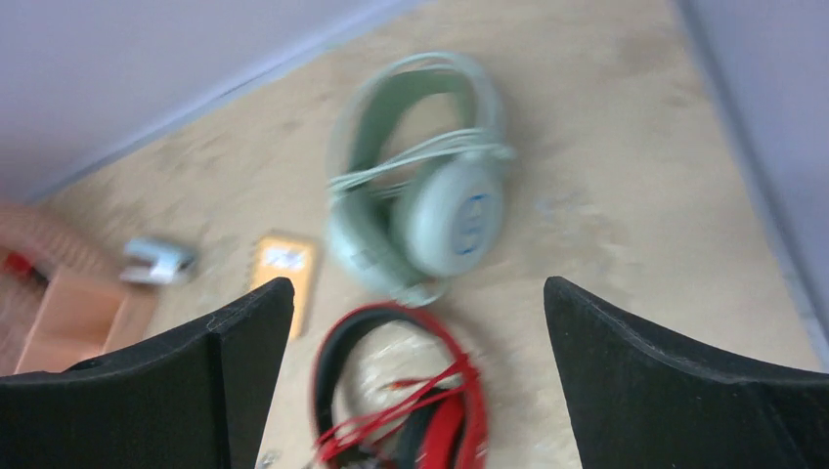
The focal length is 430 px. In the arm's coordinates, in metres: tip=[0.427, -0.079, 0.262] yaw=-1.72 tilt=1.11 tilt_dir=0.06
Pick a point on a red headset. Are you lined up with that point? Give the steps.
Red headset: at (441, 442)
Going straight down, the gripper lands at: (528, 301)
Gap right in the picture ≈ -0.057 m
Gap up in the picture ≈ -0.106 m
Picture right, in the arm's axes = (cos(yaw), sin(yaw)) = (cos(-1.72), sin(-1.72)) = (-0.149, -0.989)
Picture up, in the arm's axes = (-sin(yaw), cos(yaw)) = (0.989, -0.149)
Move = gap right × picture right + gap up × picture up = -0.057 × (-0.149, -0.989) + (-0.106) × (0.989, -0.149) = (-0.096, 0.072) m
Goal = tip + move = (0.427, -0.079) + (-0.096, 0.072) = (0.331, -0.007) m
Length of the move = √((-0.096)² + 0.072²) = 0.120 m
Lined up (within 0.02 m)? 0.120 ≥ 0.02, so no
